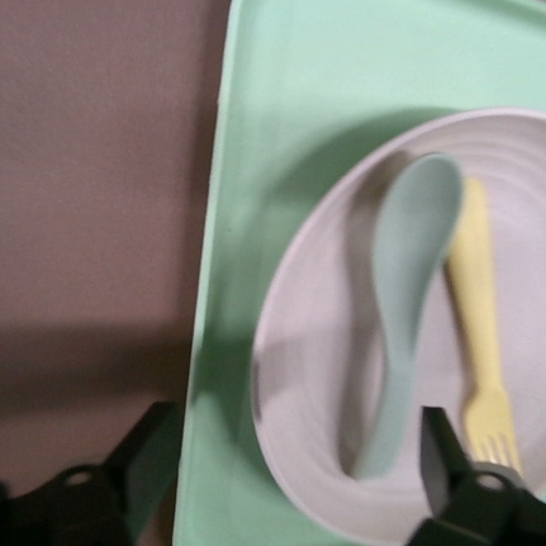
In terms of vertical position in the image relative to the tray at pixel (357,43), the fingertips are further down.
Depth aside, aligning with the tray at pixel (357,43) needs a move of 2.1 cm right and 13.9 cm up.
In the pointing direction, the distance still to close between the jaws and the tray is 3.2 cm.
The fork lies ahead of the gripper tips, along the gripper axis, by 7.3 cm.
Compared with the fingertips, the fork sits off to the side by 8.7 cm right.
